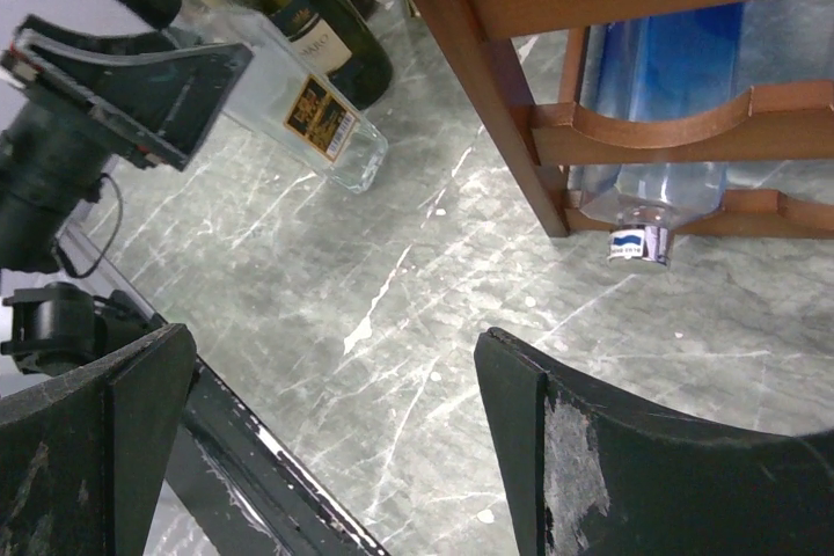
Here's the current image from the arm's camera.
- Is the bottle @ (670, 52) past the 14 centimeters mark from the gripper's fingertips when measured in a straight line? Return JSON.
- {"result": true}
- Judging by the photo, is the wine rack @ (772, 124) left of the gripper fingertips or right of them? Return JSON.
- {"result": "right"}
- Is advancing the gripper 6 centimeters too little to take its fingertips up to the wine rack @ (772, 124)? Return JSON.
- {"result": true}
